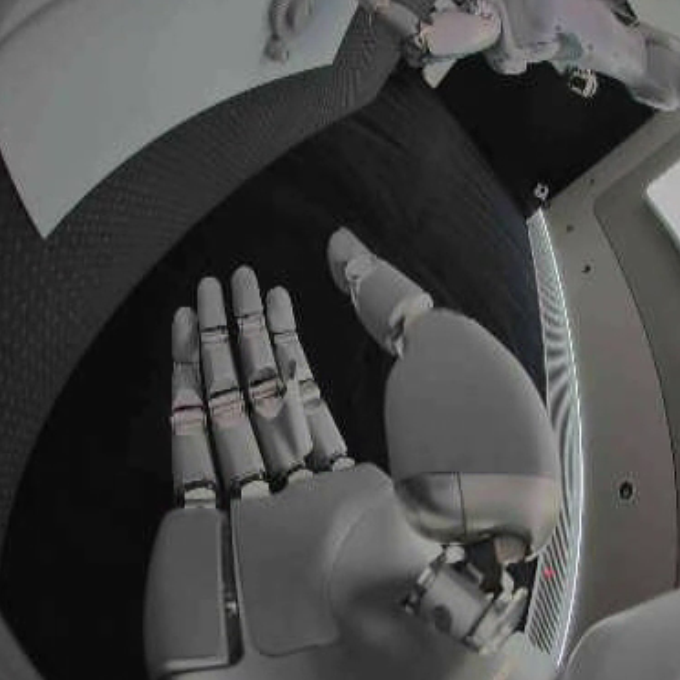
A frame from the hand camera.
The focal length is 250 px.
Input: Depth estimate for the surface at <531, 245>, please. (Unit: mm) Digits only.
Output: 2132
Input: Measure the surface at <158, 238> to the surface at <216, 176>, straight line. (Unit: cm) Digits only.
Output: 9
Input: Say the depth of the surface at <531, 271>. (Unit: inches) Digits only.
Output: 74
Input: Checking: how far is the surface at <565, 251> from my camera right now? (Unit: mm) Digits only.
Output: 1663
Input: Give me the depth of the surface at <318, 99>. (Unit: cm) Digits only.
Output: 34
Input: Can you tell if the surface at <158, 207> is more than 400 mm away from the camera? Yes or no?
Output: No
